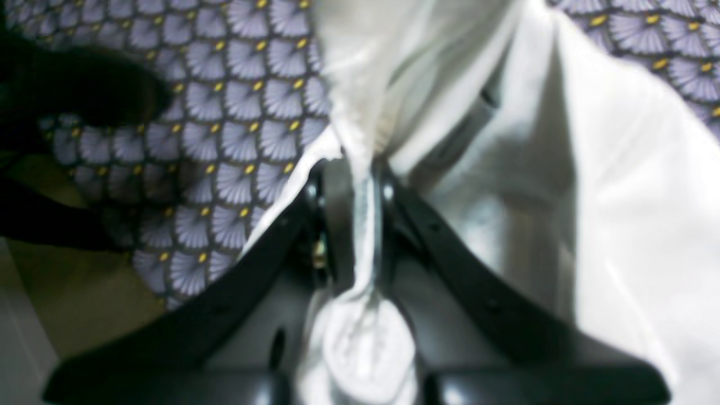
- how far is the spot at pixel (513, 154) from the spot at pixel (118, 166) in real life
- 0.236 m.
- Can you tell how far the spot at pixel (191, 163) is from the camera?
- 0.195 m.
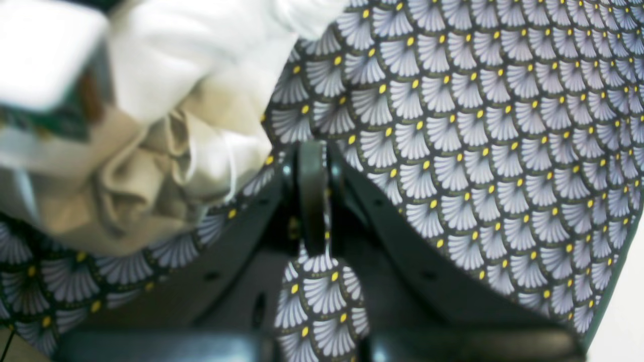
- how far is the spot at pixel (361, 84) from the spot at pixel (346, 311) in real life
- 0.149 m.
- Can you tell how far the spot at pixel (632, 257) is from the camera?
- 0.238 m.
